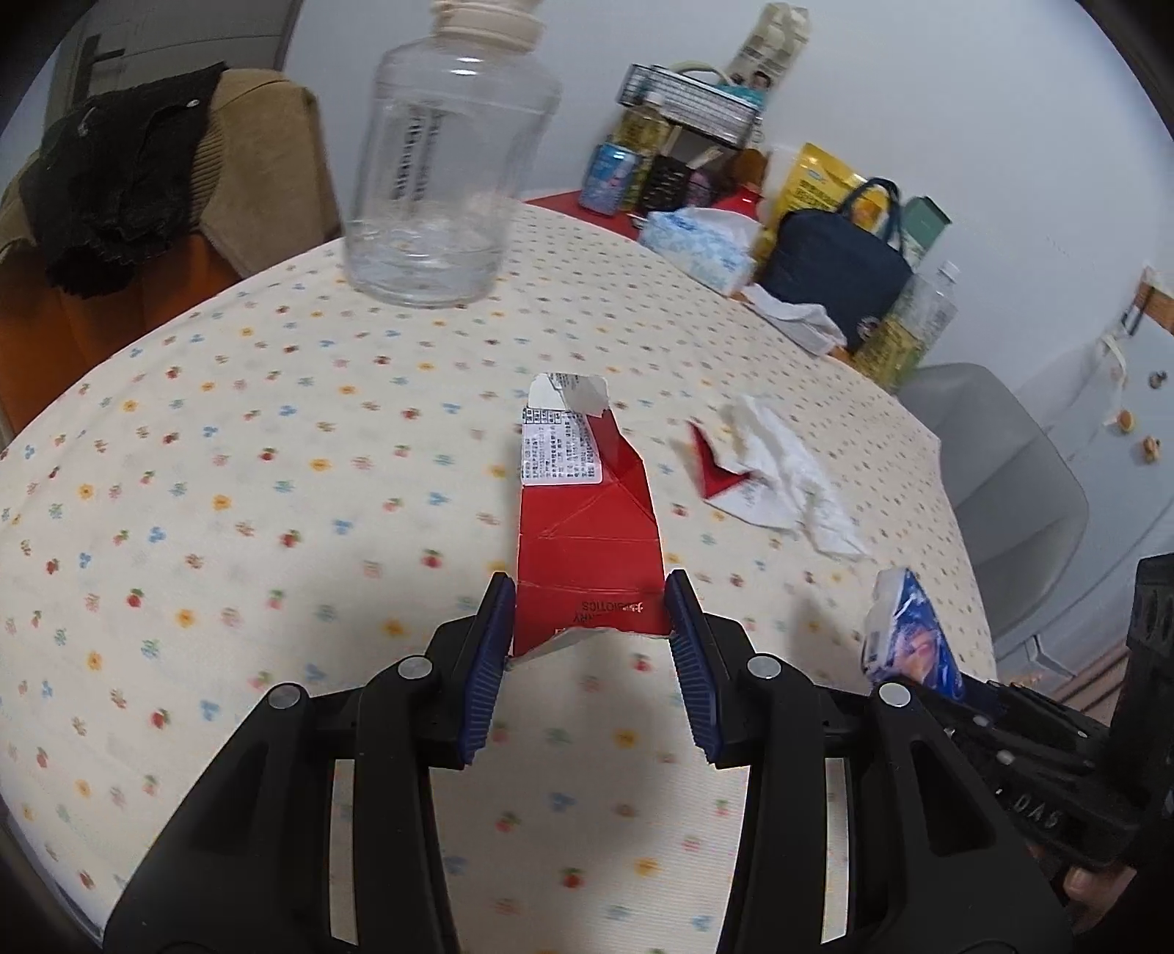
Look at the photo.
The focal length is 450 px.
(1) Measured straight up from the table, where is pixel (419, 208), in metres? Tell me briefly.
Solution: Its height is 0.064 metres.
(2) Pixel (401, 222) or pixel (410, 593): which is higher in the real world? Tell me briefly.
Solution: It's pixel (401, 222).
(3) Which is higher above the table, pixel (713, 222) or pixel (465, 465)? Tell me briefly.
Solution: Pixel (713, 222) is higher.
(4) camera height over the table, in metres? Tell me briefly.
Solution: It's 0.152 metres up.
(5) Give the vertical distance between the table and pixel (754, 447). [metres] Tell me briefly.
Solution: Its height is 0.015 metres.
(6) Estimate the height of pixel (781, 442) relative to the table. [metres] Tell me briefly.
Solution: It's 0.023 metres up.
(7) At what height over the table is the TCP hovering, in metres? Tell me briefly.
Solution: I'd estimate 0.040 metres.
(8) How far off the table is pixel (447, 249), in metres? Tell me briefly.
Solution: Its height is 0.038 metres.
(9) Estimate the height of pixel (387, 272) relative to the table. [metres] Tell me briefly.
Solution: It's 0.019 metres up.
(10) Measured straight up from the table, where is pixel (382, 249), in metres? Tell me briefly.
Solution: Its height is 0.033 metres.
